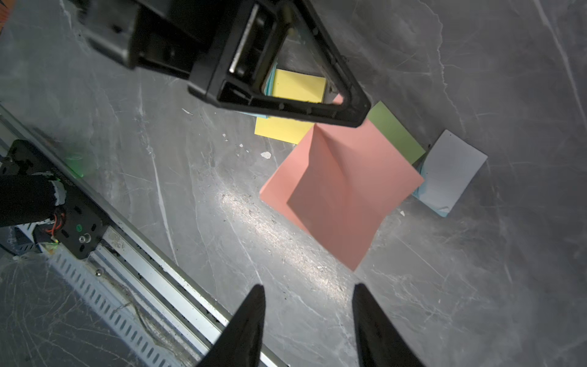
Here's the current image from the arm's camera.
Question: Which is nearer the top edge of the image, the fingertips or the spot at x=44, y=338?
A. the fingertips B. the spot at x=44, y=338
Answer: A

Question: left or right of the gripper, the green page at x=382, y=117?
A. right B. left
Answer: A

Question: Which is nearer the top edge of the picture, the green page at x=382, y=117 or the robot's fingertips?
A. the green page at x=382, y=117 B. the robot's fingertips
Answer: A

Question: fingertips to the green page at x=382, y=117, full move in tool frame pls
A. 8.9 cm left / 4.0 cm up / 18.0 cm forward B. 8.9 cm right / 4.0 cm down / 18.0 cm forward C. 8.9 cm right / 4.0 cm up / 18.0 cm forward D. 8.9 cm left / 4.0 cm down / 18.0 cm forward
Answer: C

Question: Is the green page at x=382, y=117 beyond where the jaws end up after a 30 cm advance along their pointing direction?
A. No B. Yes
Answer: A

